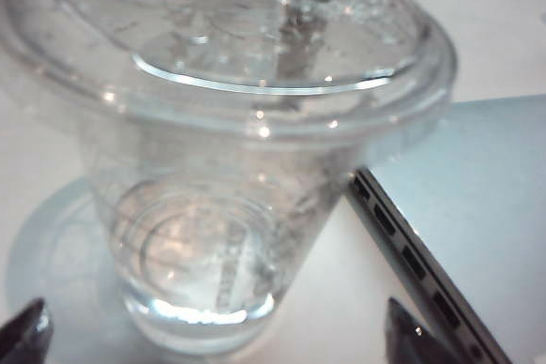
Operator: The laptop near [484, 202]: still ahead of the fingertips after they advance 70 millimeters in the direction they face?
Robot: yes
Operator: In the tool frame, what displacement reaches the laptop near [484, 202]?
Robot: It's 109 millimeters to the right, 35 millimeters down and 91 millimeters forward in the gripper's frame.
